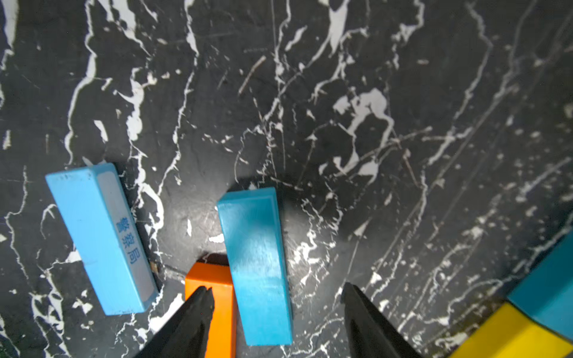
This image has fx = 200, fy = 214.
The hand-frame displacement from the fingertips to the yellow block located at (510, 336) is 12.9 centimetres right, 3.3 centimetres down and 0.2 centimetres forward.
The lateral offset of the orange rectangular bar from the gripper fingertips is 4.2 centimetres left.
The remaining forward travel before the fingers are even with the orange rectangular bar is 1.9 centimetres.
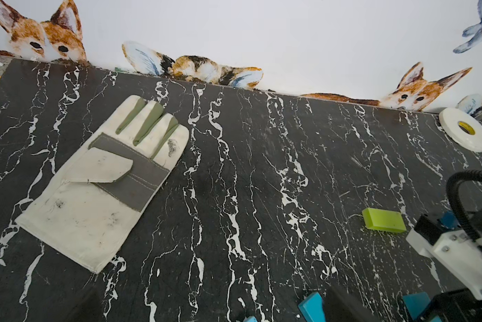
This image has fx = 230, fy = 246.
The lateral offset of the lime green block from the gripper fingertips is 27.5 centimetres right.
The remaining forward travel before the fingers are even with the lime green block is 23.5 centimetres.
